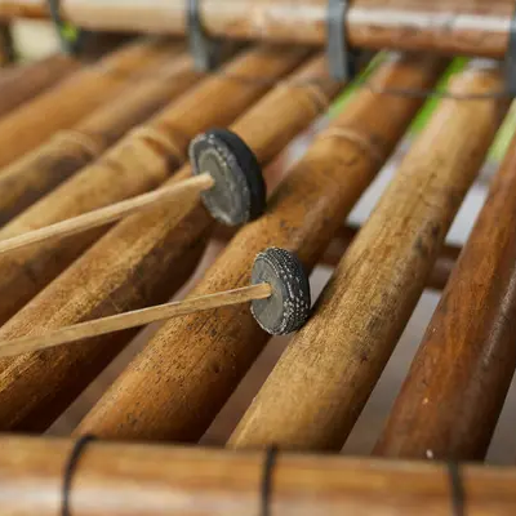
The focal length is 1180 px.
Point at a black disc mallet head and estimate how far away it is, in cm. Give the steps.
Location: (228, 177)
Opposite edges: (209, 130), (249, 221)
Apparent span = √((249 − 209)² + (221 − 130)²) = 99 px
Real span ≈ 5.5 cm
Depth = focal length × real span ÷ apparent span = 1180 × 5.5 ÷ 99 = 65.6 cm
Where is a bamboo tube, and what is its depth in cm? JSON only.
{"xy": [111, 289], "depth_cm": 64.2}
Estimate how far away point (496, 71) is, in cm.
78.5
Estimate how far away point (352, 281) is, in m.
0.62
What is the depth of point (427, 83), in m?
0.81
